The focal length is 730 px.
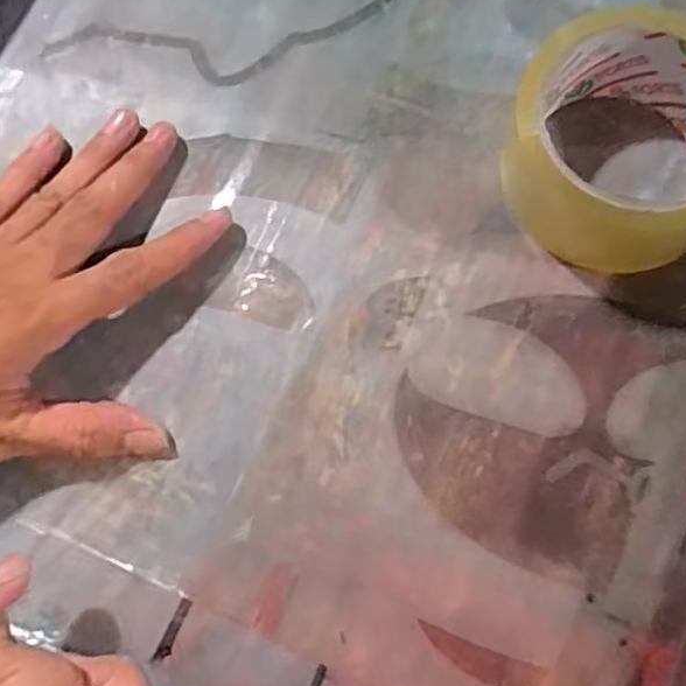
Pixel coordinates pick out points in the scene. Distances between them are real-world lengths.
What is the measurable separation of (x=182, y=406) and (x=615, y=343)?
0.186 m

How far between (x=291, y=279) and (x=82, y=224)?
9.1 centimetres

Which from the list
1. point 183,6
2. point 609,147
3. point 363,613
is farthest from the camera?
point 183,6

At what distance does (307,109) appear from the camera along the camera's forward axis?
339 mm

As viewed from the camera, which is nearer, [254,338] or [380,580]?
[380,580]

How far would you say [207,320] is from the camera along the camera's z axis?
0.323 m

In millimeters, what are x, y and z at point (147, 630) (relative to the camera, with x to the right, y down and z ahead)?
(-76, 112, 291)

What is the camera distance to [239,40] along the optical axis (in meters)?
0.350

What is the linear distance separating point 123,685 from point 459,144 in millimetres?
251

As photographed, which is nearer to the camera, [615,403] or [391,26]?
[615,403]

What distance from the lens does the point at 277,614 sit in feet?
0.950

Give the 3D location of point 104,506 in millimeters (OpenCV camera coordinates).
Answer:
(-98, 67, 307)

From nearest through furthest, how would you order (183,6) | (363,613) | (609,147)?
(363,613)
(609,147)
(183,6)

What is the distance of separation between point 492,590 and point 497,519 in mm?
27

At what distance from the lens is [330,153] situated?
0.333 meters

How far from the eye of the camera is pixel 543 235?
0.311 meters

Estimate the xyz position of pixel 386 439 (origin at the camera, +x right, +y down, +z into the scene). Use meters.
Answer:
(0.018, 0.040, 0.303)

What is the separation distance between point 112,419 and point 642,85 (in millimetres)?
270

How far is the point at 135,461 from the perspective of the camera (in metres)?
0.309

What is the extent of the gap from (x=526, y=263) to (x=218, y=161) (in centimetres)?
14.8

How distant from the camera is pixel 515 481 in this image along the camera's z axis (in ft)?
0.966

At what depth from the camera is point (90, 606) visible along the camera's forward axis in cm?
29.6
